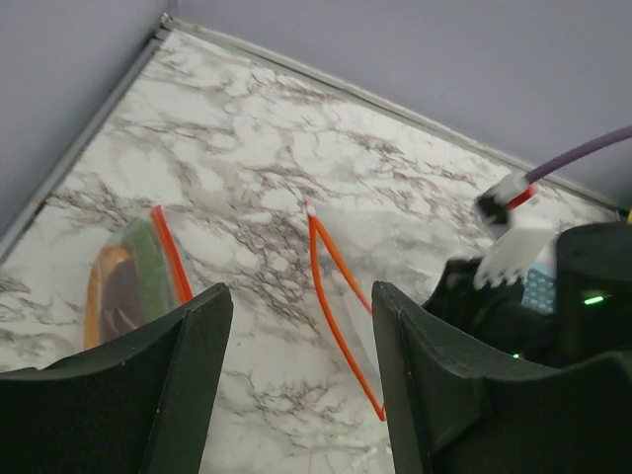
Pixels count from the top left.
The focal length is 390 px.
| forward reach from fingertips to the thin orange strip located at (179, 276) | 89mm. |
